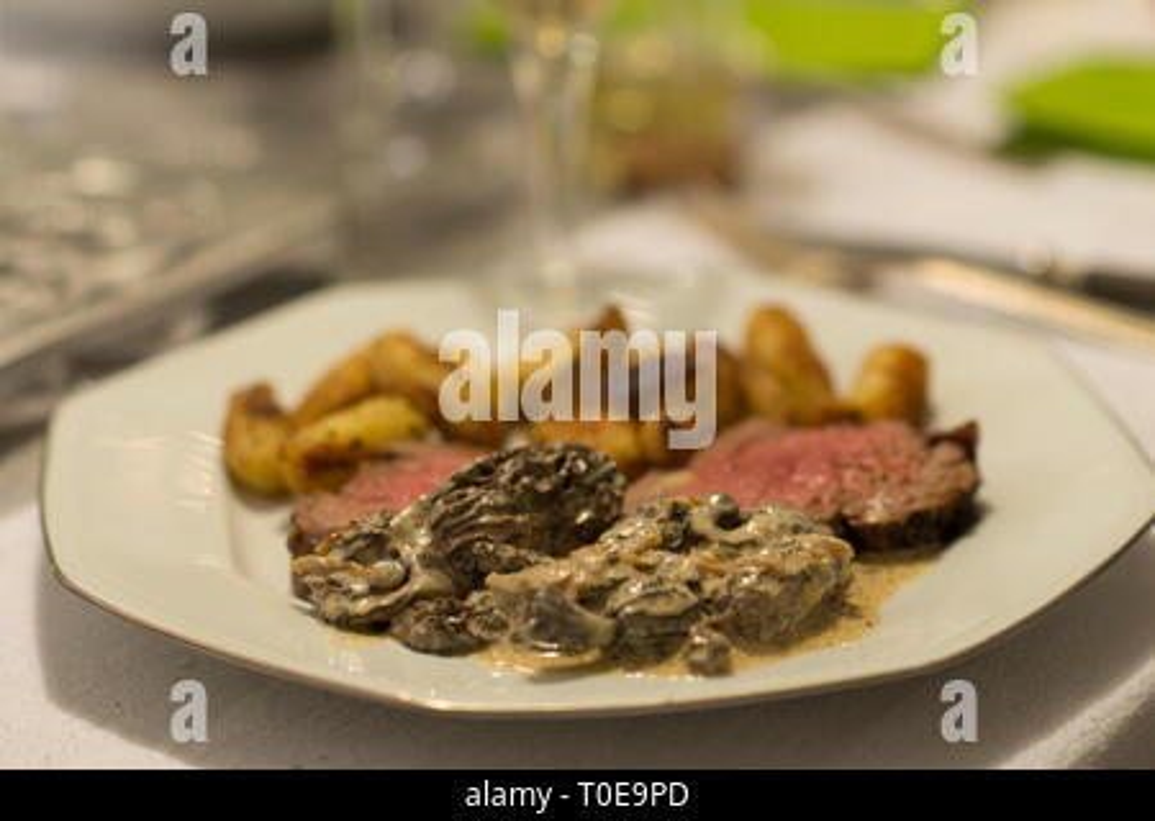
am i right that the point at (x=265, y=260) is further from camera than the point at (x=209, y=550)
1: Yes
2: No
1
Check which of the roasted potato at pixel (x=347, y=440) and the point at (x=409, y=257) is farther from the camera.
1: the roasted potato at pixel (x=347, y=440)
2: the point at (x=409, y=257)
2
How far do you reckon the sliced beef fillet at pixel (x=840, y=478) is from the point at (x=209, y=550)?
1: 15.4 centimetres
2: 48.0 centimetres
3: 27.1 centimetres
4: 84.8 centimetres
1
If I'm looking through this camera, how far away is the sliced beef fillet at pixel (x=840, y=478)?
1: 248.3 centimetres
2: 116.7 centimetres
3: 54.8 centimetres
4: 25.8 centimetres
3
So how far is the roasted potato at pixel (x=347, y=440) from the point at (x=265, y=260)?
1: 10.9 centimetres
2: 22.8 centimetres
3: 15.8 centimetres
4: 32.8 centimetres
3
